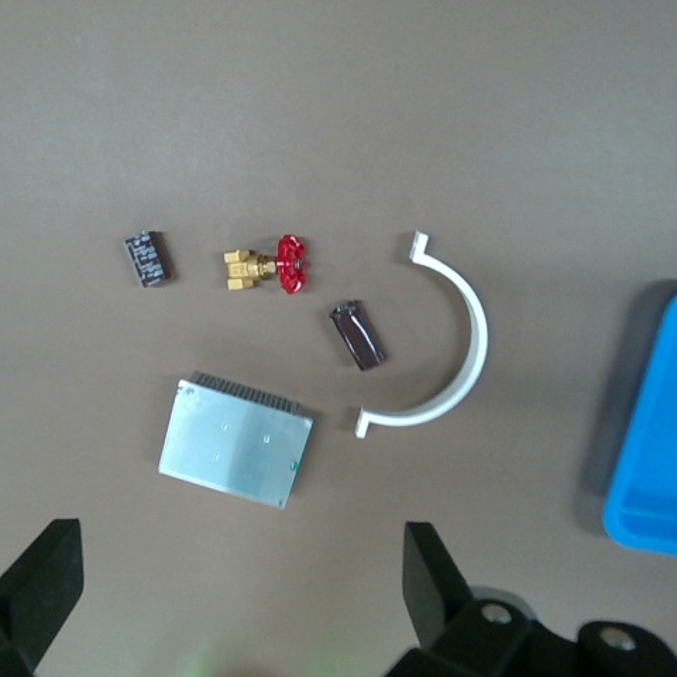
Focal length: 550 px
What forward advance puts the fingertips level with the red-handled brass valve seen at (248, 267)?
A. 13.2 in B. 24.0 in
A.
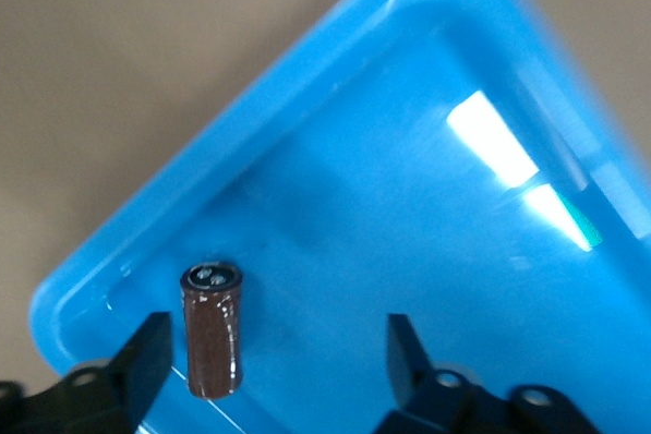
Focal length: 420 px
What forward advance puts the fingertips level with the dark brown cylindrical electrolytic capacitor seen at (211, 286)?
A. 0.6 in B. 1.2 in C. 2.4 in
B.
